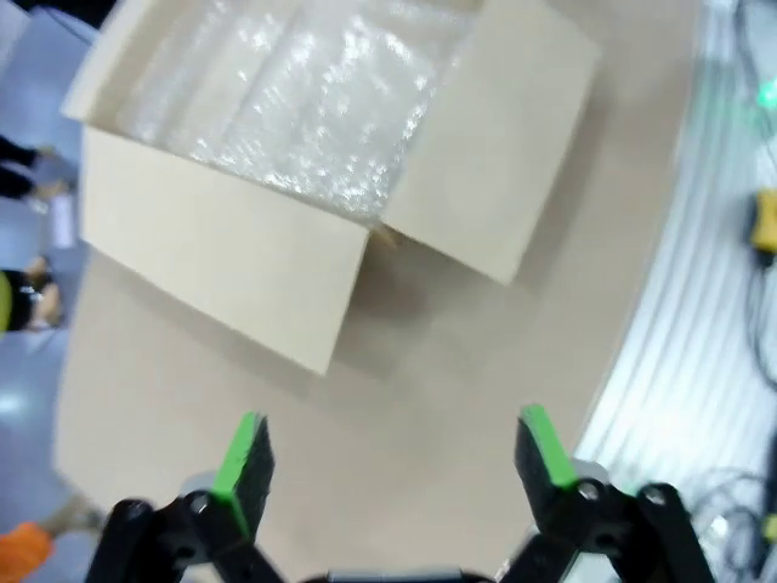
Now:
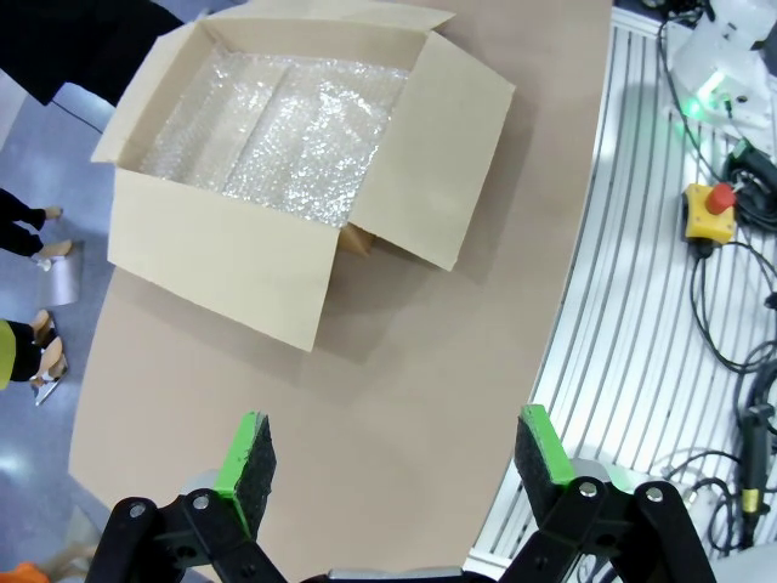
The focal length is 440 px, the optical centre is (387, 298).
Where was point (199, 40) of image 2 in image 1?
out of view
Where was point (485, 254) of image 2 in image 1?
[544, 257]
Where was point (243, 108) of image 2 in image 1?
[246, 48]
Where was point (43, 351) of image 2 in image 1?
[39, 298]
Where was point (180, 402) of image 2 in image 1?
[171, 405]
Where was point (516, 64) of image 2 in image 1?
[591, 19]
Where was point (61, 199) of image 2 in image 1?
[55, 134]
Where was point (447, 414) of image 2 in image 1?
[483, 445]
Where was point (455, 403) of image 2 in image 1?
[494, 434]
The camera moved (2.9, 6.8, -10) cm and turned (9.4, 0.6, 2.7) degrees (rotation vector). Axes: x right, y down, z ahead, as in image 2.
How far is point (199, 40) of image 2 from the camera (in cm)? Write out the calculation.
Match in image 1: out of view, so can't triangulate
Depth ≈ 53.6 cm
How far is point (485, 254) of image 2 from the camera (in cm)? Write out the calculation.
Match in image 1: (544, 257)
Lens distortion: small
Corrected for the turn = (544, 257) rotated by (-9.4, -0.6, -2.7) degrees = (538, 322)
Shift in y = 322 − 254 = 68 px
Pixels from centre = 322 − 298 = 24 px
Depth = (focal length × move down − pixels from centre × move ahead) ÷ shift = (440 × 6.8 − 24 × (-10)) ÷ 68 = (2992 − (-240)) ÷ 68 = 3232 ÷ 68 = 47.5 cm
